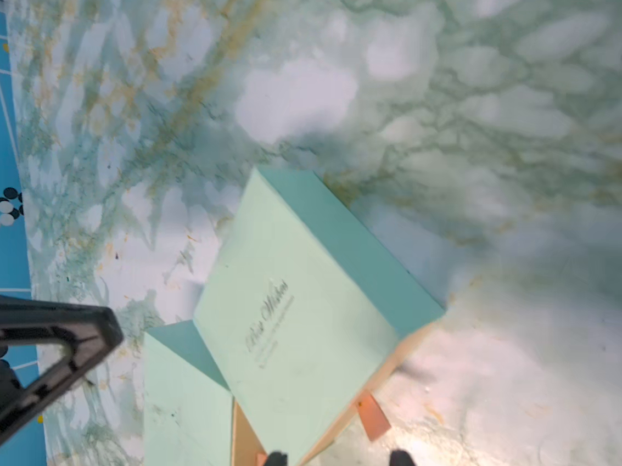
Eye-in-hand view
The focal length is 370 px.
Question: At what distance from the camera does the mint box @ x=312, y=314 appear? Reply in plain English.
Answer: The range from the camera to the mint box @ x=312, y=314 is 137 millimeters.

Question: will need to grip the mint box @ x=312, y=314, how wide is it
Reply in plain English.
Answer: The mint box @ x=312, y=314 has a width of 93 millimeters.

